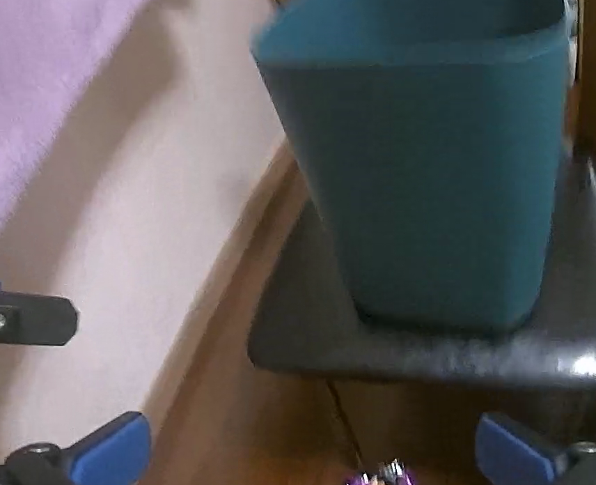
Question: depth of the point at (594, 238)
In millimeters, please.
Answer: Somewhere near 491 millimeters.

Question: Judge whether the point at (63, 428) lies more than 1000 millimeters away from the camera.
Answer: no

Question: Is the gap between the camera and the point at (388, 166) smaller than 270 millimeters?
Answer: no

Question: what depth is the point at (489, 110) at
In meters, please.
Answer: 0.278 meters, roughly.

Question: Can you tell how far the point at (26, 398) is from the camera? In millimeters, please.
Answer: It's about 709 millimeters away.

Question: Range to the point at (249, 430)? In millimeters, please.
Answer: It's roughly 957 millimeters from the lens.

